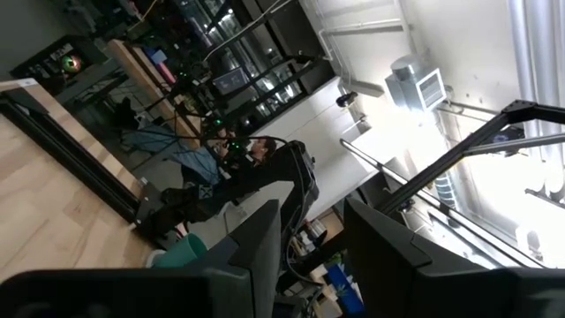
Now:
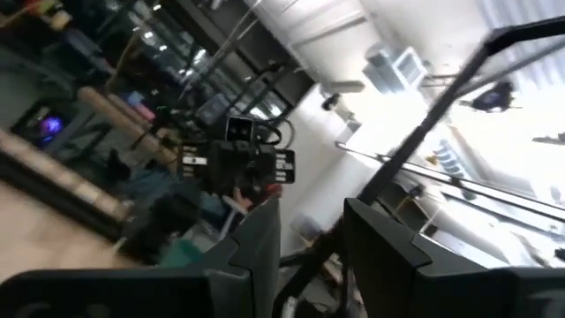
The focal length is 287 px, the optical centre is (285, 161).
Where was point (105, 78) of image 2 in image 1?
[131, 22]
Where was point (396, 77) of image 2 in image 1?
[416, 94]
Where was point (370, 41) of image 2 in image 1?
[400, 52]
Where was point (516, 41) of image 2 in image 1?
[532, 120]
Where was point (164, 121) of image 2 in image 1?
[183, 88]
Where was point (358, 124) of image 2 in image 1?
[368, 127]
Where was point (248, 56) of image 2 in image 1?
[276, 32]
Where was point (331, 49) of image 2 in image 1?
[360, 48]
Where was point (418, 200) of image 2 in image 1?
[405, 213]
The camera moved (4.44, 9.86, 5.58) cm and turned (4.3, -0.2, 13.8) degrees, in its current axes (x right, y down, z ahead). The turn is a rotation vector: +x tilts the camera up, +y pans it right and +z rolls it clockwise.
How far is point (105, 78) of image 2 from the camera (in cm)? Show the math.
Same point in image 1: (131, 22)
Lens distortion: small
Corrected for the turn = (131, 22) rotated by (-4.3, 0.2, -13.8) degrees = (111, 87)
Shift in y = 87 - 78 = 9 px, too small to triangulate
Estimated depth ≈ 376.7 cm
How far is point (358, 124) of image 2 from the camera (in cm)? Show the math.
Same point in image 1: (368, 127)
Lens distortion: small
Corrected for the turn = (368, 127) rotated by (-4.3, 0.2, -13.8) degrees = (361, 130)
Shift in y = 130 - 124 = 6 px, too small to triangulate
Estimated depth ≈ 514.7 cm
